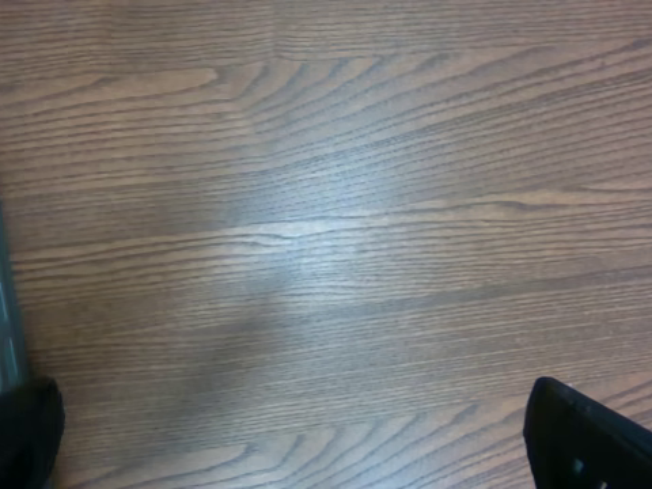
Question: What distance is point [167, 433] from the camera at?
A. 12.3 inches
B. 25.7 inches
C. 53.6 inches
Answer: A.

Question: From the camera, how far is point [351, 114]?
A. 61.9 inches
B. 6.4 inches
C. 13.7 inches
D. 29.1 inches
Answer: C.

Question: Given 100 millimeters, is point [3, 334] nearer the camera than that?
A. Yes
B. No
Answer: B.

